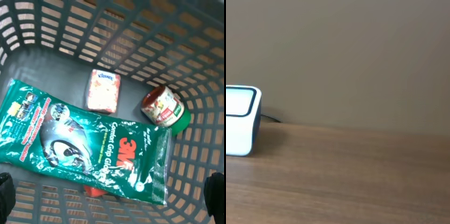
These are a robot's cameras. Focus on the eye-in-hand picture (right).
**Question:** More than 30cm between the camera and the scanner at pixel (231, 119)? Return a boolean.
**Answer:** True

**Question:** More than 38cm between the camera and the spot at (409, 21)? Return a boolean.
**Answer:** True

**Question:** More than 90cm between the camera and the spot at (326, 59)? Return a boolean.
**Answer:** False

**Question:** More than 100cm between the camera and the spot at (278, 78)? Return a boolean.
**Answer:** False

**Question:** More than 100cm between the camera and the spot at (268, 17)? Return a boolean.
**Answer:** False

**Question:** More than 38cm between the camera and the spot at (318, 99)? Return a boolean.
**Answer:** True

